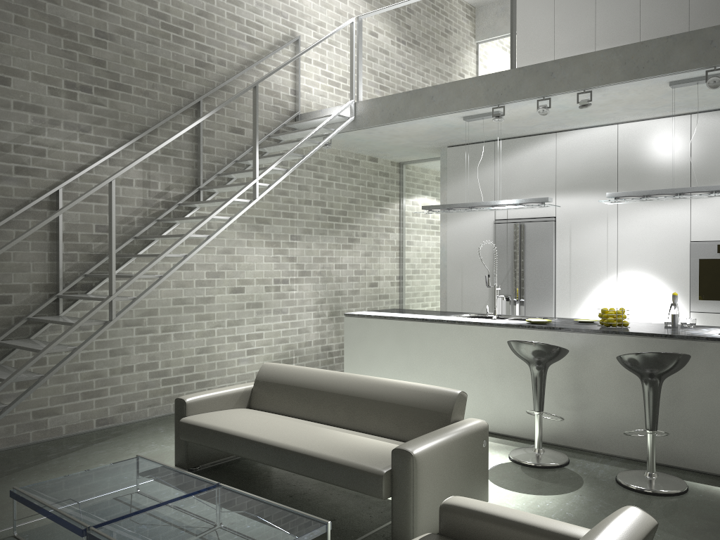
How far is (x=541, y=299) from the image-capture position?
7.12 m

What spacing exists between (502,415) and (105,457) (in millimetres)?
3260

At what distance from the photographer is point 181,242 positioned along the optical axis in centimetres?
520

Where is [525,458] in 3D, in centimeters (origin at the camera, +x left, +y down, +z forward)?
(-124, 141, 466)

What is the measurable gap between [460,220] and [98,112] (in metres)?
4.32

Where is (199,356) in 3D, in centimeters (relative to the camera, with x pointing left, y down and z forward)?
(167, 90, 646)

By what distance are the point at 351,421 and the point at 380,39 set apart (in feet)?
20.7

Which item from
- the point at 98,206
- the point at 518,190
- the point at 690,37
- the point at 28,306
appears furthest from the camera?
the point at 518,190

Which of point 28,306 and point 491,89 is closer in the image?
point 28,306

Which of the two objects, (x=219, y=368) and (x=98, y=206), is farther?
(x=219, y=368)

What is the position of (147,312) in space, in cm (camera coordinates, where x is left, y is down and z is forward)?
(204, 41, 599)

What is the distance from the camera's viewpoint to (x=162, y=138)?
6112 mm

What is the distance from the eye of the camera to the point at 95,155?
220 inches

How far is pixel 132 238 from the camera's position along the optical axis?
5.79m

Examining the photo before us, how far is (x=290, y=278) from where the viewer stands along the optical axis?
7.48 m

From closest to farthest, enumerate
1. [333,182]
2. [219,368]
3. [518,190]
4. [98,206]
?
1. [98,206]
2. [219,368]
3. [518,190]
4. [333,182]

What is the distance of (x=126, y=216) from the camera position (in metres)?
5.81

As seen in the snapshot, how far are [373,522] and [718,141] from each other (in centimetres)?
497

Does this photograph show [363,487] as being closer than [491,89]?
Yes

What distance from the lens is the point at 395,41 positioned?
910 centimetres

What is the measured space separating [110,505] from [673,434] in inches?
150

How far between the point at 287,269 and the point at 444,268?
2.01 metres

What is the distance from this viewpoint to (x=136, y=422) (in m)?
5.89
